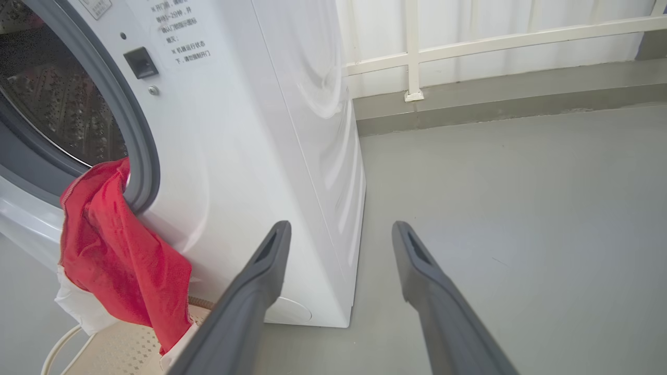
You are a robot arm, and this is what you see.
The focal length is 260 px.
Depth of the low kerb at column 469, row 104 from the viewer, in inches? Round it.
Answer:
around 32 in
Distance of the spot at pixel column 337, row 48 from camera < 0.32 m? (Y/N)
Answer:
N
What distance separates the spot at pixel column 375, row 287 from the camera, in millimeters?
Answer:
around 468 mm
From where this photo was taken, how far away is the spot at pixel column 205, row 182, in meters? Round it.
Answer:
around 0.25 m
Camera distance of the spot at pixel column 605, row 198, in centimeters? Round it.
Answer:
around 49 cm
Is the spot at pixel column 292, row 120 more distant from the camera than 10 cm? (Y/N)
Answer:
Y
